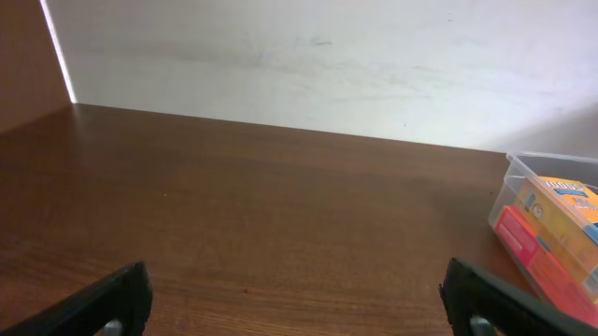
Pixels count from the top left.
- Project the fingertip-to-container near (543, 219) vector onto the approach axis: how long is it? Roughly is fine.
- around 20 centimeters
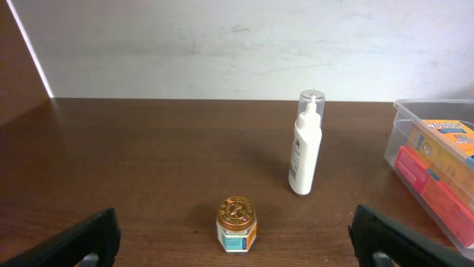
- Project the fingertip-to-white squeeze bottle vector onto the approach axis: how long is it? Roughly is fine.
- around 19 centimeters
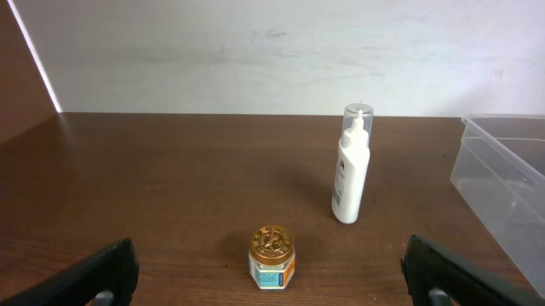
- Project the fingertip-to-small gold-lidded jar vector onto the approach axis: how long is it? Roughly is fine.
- around 11 centimeters
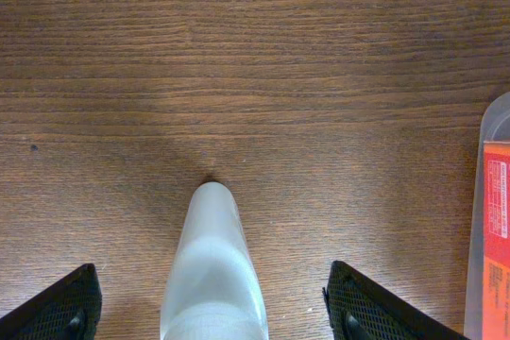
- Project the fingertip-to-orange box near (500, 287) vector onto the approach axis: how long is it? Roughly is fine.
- around 5 centimeters
